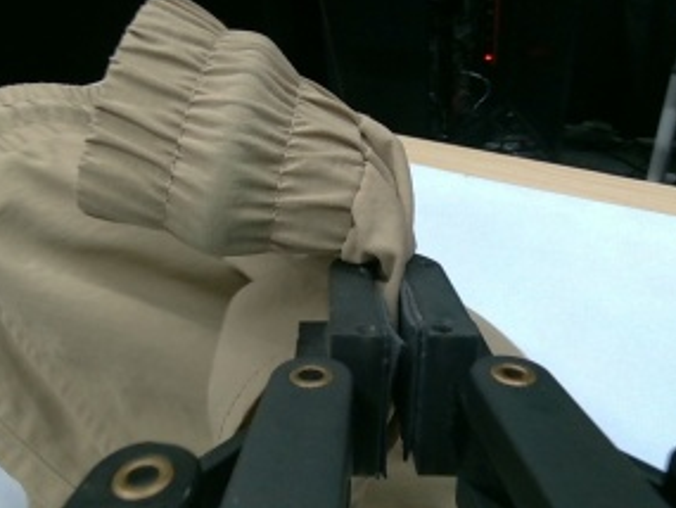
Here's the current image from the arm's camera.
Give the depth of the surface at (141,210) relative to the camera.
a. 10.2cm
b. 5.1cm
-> a
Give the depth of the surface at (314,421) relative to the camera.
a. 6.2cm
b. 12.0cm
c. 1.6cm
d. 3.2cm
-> a
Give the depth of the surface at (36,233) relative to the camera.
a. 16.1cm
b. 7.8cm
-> a
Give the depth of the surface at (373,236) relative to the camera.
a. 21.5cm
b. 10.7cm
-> b
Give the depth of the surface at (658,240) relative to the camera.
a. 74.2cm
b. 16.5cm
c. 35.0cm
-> c
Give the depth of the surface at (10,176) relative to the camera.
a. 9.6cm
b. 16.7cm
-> b
